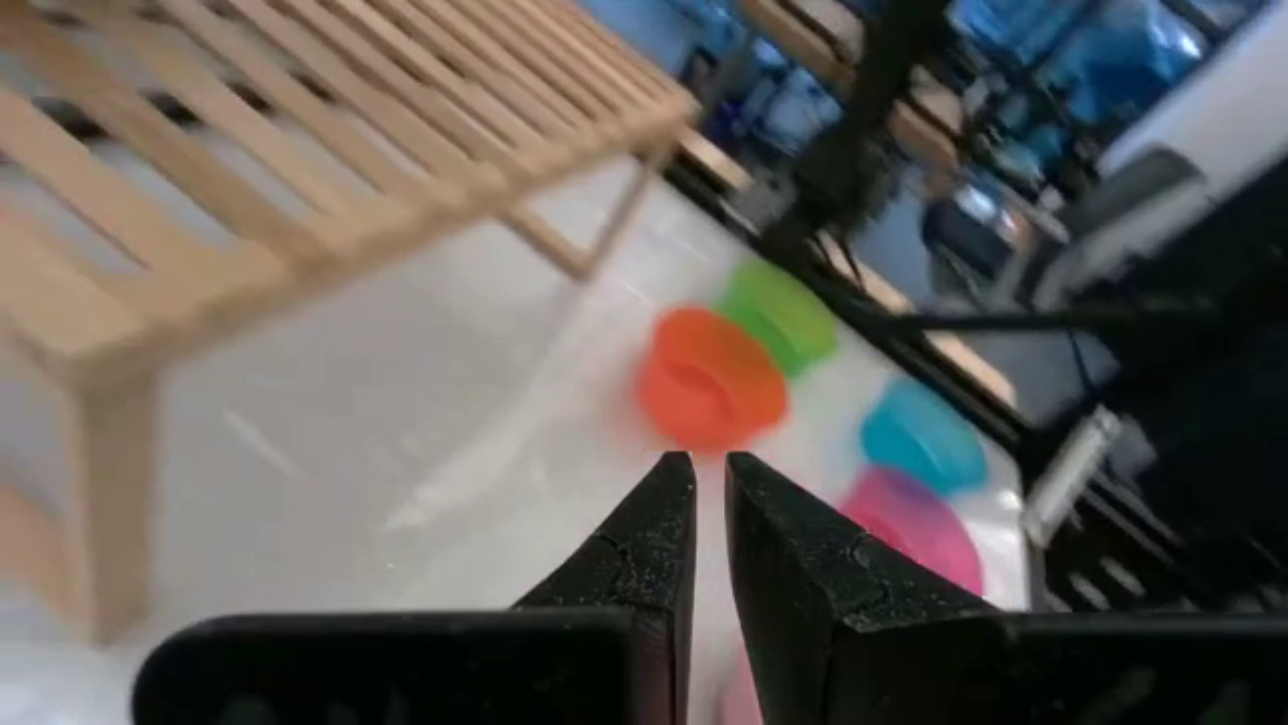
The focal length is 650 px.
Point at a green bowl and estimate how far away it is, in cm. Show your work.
Location: (771, 303)
Endpoints: (735, 273), (825, 357)
Span in pixels = √((825 − 735)² + (357 − 273)²) = 123 px
True span ≈ 11.3 cm
Distance from the camera = focal length × true span / span in pixels = 650 × 11.3 / 123 = 59.7 cm
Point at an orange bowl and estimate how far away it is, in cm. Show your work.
Location: (709, 383)
Endpoints: (654, 337), (759, 431)
Span in pixels = √((759 − 654)² + (431 − 337)²) = 141 px
True span ≈ 10.7 cm
Distance from the camera = focal length × true span / span in pixels = 650 × 10.7 / 141 = 49.3 cm
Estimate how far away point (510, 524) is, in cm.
37.3
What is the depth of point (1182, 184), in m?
2.153
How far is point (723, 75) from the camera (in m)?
2.007
